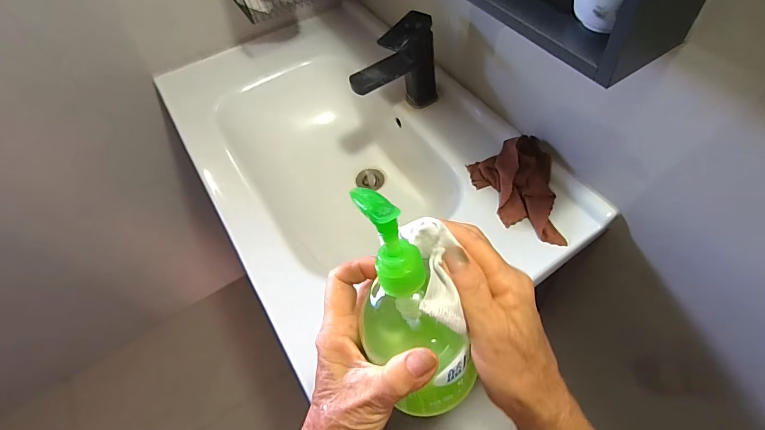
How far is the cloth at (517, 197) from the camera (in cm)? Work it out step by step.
Opposite edges: (501, 146), (567, 245)
Physical span: about 18.0 cm
Apparent span = sqrt((567 - 501)^2 + (245 - 146)^2) = 119 px
Focal length: about 400 px
Depth = focal length * physical span / apparent span = 400 * 18.0 / 119 = 60.5 cm
